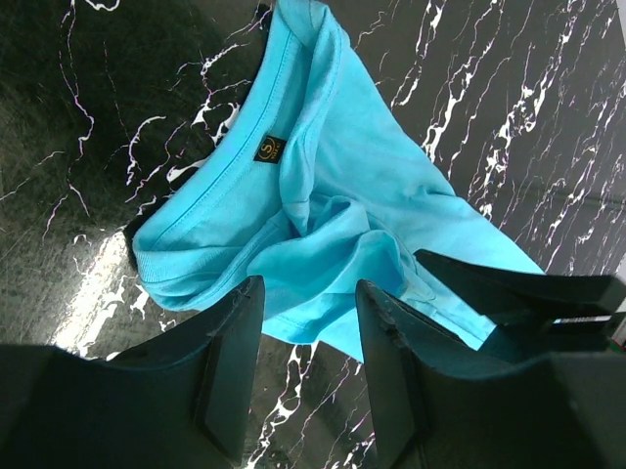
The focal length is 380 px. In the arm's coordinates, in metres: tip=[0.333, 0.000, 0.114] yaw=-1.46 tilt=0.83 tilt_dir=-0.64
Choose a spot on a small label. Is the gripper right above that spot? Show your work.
Small label: at (272, 147)
Spot straight below the gripper: (210, 230)
Gap right in the picture ≈ 0.041 m
Gap up in the picture ≈ 0.048 m
Picture right, in the arm's axes = (cos(yaw), sin(yaw)) = (cos(-1.46), sin(-1.46)) = (0.111, -0.994)
Picture up, in the arm's axes = (-sin(yaw), cos(yaw)) = (0.994, 0.111)
Move = gap right × picture right + gap up × picture up = 0.041 × (0.111, -0.994) + 0.048 × (0.994, 0.111) = (0.052, -0.035) m
Goal = tip + move = (0.333, 0.000) + (0.052, -0.035) = (0.385, -0.035) m
Length of the move = √(0.052² + (-0.035)²) = 0.063 m
Lined up (within 0.02 m)? 0.063 ≥ 0.02, so no
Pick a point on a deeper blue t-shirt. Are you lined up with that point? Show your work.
Deeper blue t-shirt: at (353, 199)
Spot straight below the gripper: (210, 230)
Gap right in the picture ≈ 0.085 m
Gap up in the picture ≈ 0.015 m
Picture right, in the arm's axes = (cos(yaw), sin(yaw)) = (cos(-1.46), sin(-1.46)) = (0.111, -0.994)
Picture up, in the arm's axes = (-sin(yaw), cos(yaw)) = (0.994, 0.111)
Move = gap right × picture right + gap up × picture up = 0.085 × (0.111, -0.994) + 0.015 × (0.994, 0.111) = (0.024, -0.083) m
Goal = tip + move = (0.333, 0.000) + (0.024, -0.083) = (0.357, -0.083) m
Length of the move = √(0.024² + (-0.083)²) = 0.086 m
Lined up (within 0.02 m)? 0.086 ≥ 0.02, so no
